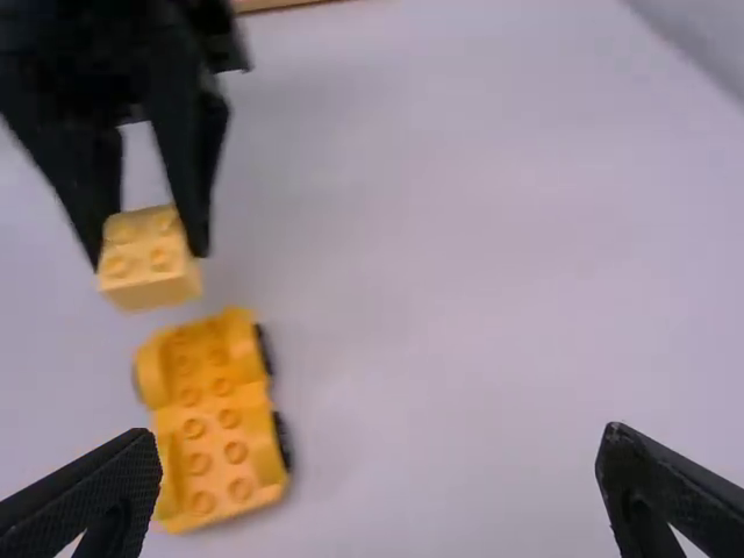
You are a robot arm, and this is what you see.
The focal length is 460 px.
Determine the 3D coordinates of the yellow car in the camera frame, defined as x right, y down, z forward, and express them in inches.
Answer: [-3.2, 1.6, 8.5]
